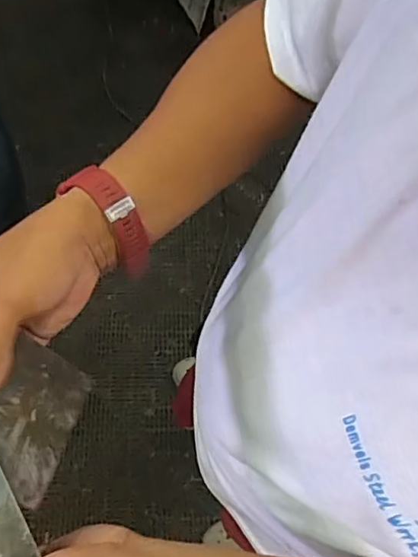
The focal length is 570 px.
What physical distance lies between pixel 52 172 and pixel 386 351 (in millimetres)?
1678

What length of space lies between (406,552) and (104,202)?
0.885ft

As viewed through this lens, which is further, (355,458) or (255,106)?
(255,106)

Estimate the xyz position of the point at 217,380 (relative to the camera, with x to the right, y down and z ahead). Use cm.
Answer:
(0.6, 8.4, 46.4)

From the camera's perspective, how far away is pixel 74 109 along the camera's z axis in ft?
6.406

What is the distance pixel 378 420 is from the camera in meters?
0.293

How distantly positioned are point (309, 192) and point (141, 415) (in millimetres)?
1258

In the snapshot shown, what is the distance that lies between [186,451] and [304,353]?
1.206 meters

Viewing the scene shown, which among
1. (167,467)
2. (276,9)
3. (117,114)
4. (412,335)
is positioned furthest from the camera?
(117,114)

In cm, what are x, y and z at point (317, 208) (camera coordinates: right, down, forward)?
(6.2, -4.0, 34.2)

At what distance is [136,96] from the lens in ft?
6.798

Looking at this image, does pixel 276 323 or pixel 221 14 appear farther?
pixel 221 14

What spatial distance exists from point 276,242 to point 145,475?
1185 mm

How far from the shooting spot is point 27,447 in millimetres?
376

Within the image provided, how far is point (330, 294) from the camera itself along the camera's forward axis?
12.71 inches

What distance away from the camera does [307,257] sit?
1.128 feet

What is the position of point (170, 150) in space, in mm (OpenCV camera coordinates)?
(-28, -89, 407)

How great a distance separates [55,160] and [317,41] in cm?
160.1

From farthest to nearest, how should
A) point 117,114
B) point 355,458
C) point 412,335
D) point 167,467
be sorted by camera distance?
point 117,114
point 167,467
point 355,458
point 412,335

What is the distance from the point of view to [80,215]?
1.194 feet

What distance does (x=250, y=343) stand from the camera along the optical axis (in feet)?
1.327

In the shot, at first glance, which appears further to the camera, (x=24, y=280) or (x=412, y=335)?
(x=24, y=280)

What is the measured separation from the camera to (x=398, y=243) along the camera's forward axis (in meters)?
0.277
